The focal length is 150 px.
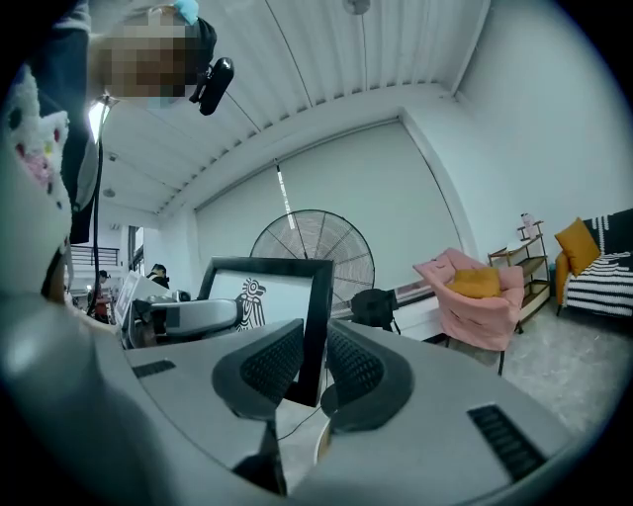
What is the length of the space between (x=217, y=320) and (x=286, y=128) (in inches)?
87.36

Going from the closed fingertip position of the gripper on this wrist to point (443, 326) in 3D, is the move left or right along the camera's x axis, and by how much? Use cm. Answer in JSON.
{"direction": "right", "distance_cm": 95.1}

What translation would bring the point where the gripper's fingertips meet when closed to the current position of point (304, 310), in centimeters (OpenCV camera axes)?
(-0.3, -0.7, 0.0)

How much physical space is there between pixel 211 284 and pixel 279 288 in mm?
93

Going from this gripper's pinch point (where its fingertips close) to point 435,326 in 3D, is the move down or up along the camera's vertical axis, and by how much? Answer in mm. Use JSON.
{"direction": "down", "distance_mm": 683}

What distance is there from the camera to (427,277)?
0.932 metres

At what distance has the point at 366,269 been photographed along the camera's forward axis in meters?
0.844

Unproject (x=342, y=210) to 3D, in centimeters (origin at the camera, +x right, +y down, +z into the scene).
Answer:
(28.3, -43.5, 161.3)

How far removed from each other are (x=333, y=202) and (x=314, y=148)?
832 mm

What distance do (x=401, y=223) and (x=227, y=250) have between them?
7.427 feet

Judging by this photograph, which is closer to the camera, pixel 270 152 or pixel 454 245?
pixel 454 245

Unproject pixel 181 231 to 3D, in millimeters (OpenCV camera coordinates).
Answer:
(-2333, -303, 2055)

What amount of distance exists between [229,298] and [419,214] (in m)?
1.780

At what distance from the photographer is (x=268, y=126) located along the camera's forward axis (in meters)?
1.657

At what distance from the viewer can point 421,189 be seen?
1402 millimetres

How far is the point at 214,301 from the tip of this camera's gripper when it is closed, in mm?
86

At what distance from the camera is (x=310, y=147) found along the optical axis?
1.764 m

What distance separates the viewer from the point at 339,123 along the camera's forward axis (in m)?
1.539

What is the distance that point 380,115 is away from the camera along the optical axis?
1.462 m

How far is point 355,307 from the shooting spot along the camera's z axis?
1385mm

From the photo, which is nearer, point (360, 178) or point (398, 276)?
point (398, 276)

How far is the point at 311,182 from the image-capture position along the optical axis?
5.684ft

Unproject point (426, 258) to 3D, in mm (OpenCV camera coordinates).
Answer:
(1142, 95, 1358)

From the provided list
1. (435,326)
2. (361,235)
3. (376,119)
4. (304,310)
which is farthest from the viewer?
(376,119)

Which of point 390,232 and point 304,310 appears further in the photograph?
point 390,232

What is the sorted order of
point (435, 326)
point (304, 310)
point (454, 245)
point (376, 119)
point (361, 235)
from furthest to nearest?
point (376, 119)
point (454, 245)
point (435, 326)
point (361, 235)
point (304, 310)

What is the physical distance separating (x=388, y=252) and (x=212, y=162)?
9.084 ft
